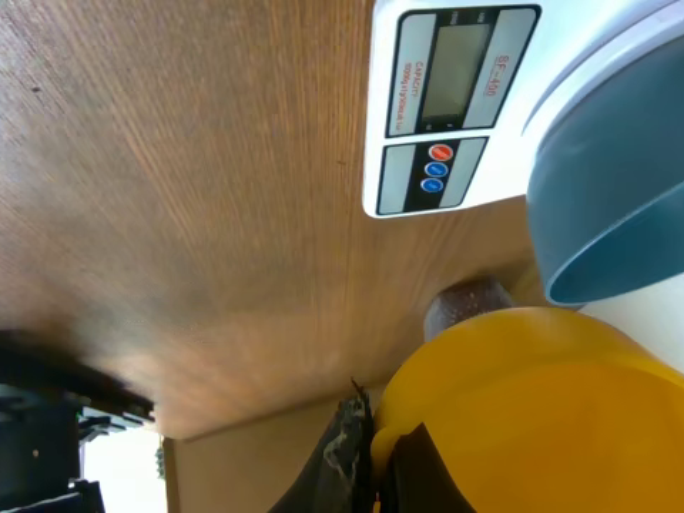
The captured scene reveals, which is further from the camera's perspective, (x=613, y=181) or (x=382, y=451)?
(x=613, y=181)

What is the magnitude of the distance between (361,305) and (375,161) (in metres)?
0.260

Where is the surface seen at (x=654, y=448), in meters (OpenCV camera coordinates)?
(0.071, 0.044, 0.098)

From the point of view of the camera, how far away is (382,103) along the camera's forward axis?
0.204 meters

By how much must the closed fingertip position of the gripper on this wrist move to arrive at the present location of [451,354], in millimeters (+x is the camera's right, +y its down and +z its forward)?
(12, -15, -9)

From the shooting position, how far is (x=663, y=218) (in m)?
0.273

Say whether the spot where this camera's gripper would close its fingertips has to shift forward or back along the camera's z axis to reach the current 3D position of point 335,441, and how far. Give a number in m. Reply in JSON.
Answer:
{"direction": "back", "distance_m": 0.022}

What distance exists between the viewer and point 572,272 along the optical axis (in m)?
0.267

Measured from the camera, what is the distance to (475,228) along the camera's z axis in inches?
15.23

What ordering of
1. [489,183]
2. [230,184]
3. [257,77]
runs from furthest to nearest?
[489,183]
[230,184]
[257,77]

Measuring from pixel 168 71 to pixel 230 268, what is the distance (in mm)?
171

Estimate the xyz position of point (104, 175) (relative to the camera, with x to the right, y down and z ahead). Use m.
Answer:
(-0.109, -0.037, 0.224)

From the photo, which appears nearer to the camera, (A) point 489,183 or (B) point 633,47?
(B) point 633,47

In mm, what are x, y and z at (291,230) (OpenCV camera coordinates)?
(-33, -17, 310)

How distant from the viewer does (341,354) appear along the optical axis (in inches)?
24.98

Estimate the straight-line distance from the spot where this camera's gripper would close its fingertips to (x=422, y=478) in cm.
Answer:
3.4

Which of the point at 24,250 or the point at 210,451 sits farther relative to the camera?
the point at 210,451

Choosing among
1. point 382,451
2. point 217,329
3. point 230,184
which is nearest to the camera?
point 382,451

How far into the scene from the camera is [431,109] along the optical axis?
21.1 cm

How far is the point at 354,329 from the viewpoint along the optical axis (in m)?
0.549

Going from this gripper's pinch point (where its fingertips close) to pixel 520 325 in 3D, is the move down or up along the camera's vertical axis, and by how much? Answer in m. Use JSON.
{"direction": "up", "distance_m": 0.021}

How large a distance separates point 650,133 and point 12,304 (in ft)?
1.159

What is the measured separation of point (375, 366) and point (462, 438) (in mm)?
688

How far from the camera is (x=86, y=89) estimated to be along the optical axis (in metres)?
0.182

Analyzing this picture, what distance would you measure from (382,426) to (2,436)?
414mm

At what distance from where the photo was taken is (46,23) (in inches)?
6.18

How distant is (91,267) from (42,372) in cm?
15.5
